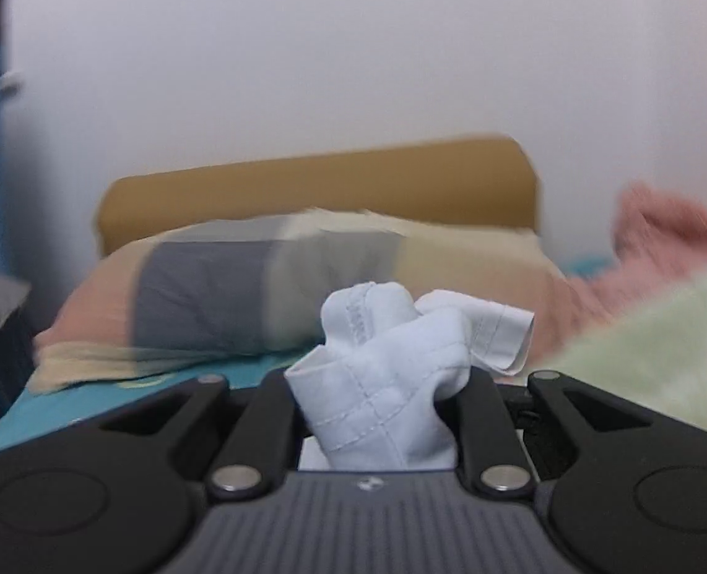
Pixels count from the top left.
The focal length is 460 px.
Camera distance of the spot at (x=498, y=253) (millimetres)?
542 mm.
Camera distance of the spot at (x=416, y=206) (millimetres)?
778 mm.
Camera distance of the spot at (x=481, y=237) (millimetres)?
573 mm.
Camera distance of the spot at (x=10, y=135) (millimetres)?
833 mm.
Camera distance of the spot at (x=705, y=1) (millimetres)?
563 mm.
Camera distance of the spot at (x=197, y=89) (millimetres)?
820 mm.
